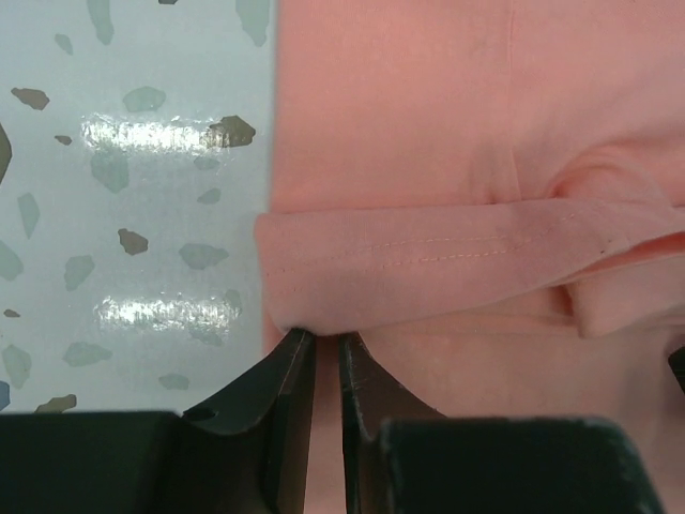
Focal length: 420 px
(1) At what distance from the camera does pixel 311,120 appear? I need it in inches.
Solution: 5.7 in
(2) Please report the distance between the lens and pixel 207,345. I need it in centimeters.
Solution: 16.1 cm
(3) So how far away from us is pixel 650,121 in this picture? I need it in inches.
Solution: 5.7 in
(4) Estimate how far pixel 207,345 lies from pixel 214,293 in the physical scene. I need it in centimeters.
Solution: 2.1 cm
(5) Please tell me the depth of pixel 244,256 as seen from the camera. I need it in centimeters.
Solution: 15.5 cm
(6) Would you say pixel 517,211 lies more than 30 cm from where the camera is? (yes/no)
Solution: no
